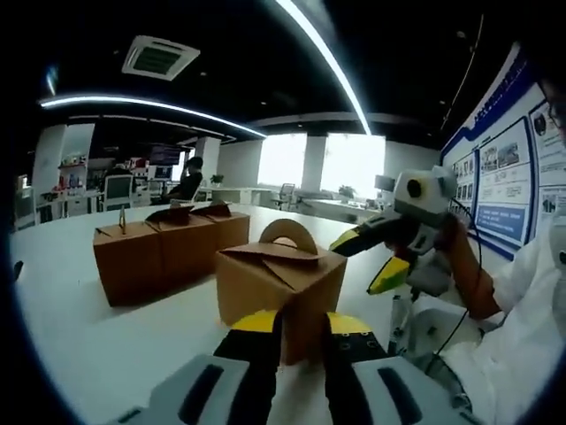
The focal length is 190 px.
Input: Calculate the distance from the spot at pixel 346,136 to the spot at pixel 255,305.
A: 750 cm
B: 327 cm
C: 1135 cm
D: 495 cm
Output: D
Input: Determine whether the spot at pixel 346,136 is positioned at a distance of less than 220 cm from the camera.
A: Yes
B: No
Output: B
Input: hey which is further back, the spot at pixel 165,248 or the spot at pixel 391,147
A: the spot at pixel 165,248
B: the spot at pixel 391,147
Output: B
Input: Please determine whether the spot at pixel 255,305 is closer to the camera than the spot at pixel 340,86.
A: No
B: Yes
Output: B
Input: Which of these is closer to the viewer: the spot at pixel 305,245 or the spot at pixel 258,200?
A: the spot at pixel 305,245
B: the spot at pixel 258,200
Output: A
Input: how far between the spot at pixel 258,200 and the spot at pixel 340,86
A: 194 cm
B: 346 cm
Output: B
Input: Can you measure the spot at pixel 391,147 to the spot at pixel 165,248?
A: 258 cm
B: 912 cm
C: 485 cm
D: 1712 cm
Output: C
